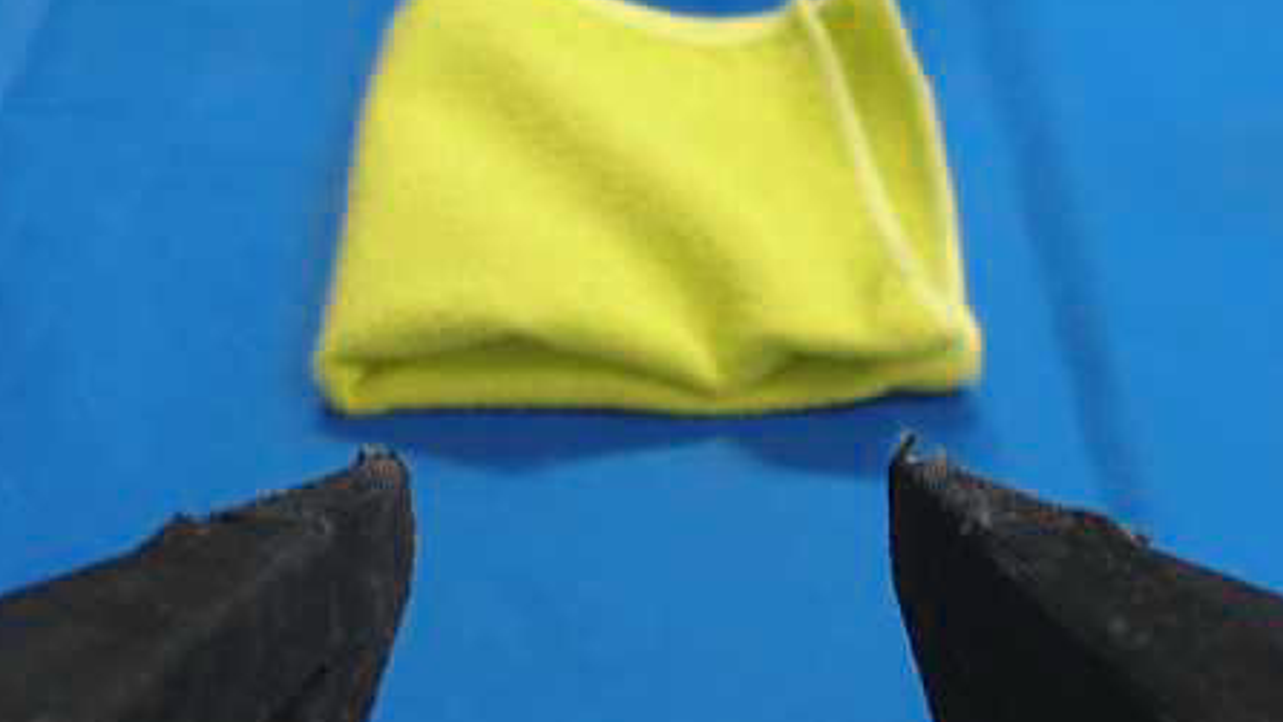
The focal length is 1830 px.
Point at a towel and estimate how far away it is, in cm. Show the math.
Pixel: (622, 205)
Endpoints: (349, 196), (947, 176)
Apparent size = sqrt((947 - 349)^2 + (196 - 176)^2) = 598 px
Real size ≈ 14.4 cm
Distance = focal length * real size / apparent size = 1830 * 14.4 / 598 = 44.1 cm
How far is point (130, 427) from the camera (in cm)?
41.4
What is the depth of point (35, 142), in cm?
49.0
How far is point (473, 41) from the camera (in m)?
0.47
